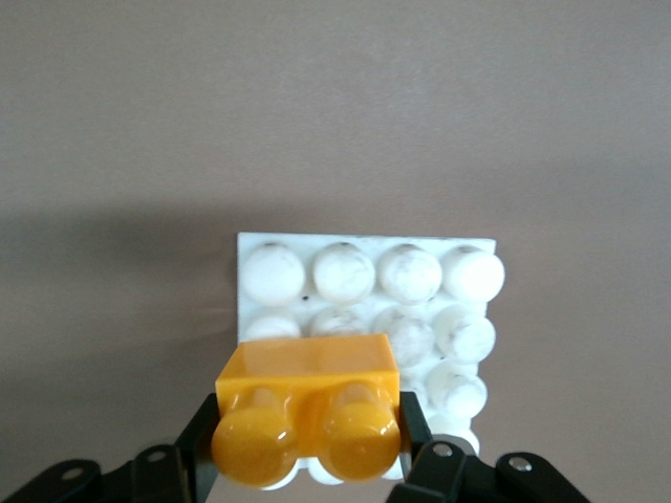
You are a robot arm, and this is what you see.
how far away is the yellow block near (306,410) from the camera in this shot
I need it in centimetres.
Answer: 13.6
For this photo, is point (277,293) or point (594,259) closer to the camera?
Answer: point (277,293)
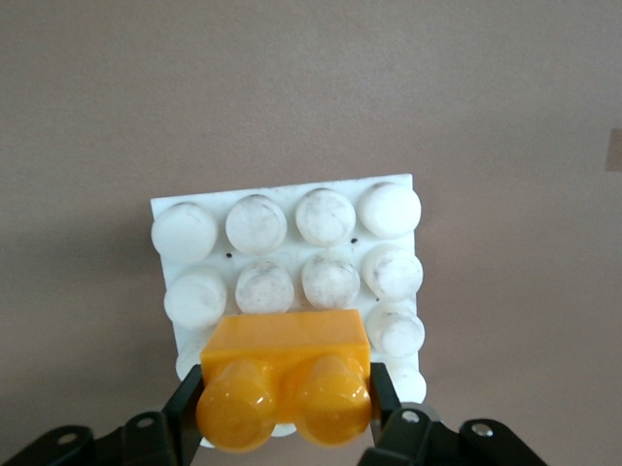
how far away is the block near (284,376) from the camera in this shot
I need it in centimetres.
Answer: 13.6
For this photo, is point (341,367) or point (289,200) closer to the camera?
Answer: point (341,367)
